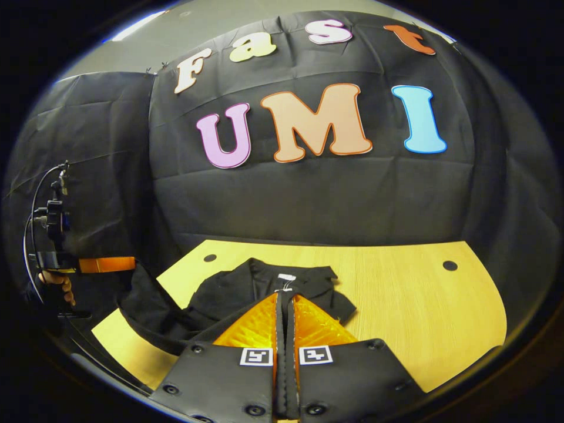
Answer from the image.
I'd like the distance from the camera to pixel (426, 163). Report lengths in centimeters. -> 50.6 cm
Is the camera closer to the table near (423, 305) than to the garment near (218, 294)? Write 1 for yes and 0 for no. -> 1
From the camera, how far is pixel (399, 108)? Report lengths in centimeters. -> 47.7 cm
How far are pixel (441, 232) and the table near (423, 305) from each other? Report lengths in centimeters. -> 41.4 cm
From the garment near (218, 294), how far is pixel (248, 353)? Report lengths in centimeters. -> 45.3 cm
